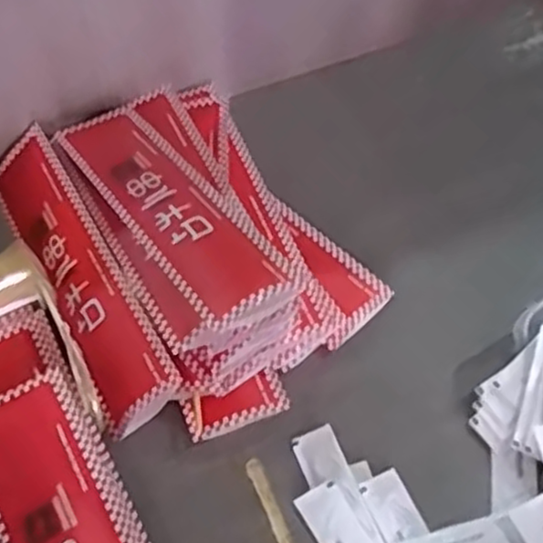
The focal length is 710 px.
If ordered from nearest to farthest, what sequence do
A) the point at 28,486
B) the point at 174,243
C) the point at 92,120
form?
the point at 28,486 → the point at 174,243 → the point at 92,120

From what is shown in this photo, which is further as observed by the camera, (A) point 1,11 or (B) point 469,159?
(B) point 469,159

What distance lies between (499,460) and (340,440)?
0.355 ft

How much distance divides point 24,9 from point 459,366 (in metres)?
0.43

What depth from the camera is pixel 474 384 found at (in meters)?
0.54

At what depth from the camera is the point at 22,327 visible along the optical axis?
526 millimetres

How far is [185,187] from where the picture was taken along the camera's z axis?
544 millimetres

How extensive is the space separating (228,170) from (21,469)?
0.941ft

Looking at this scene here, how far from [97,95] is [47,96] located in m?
0.04

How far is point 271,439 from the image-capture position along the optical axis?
0.51 meters

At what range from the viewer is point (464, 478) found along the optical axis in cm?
50.0

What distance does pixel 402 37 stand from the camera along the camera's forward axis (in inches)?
28.02

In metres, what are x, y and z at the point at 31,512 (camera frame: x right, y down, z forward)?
(-0.149, 0.149, 0.441)

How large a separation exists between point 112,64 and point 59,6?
3.01 inches

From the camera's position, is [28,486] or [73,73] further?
[73,73]

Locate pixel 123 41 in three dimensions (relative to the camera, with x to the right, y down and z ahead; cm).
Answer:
(-12.6, -19.6, 58.5)

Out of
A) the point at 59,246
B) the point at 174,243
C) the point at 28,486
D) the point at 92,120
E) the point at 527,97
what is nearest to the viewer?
the point at 28,486

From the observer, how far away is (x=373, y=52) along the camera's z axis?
708 millimetres

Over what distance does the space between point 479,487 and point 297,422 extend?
0.422 feet

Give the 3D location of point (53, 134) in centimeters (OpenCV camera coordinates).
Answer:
(-19.8, -12.4, 62.3)

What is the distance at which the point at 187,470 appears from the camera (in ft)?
1.63

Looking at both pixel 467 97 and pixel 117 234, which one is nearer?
pixel 117 234

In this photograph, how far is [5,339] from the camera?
519mm
